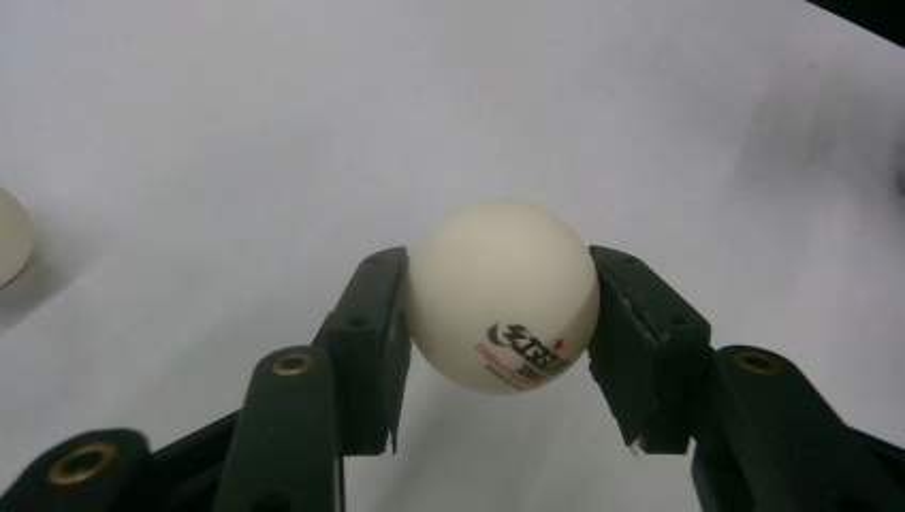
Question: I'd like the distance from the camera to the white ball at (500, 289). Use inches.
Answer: 2.7

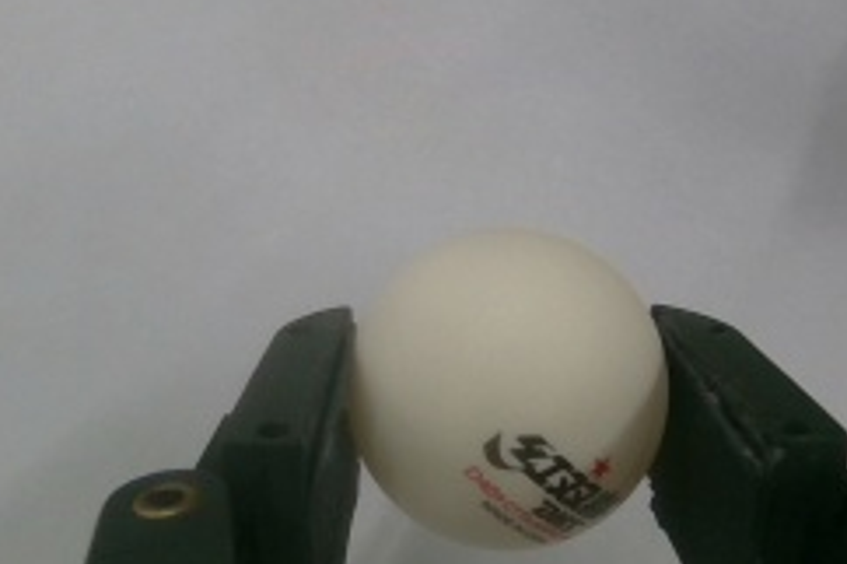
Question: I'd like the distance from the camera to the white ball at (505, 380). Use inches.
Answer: 2.7

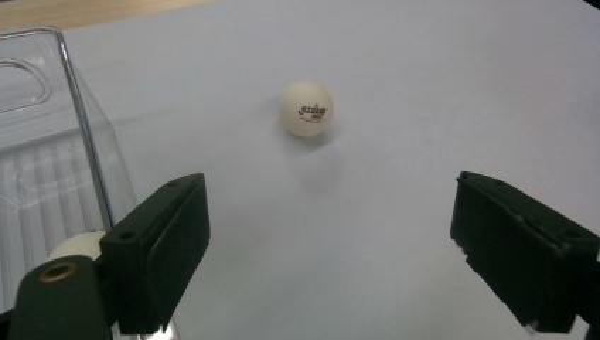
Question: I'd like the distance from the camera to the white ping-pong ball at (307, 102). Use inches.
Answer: 8.1

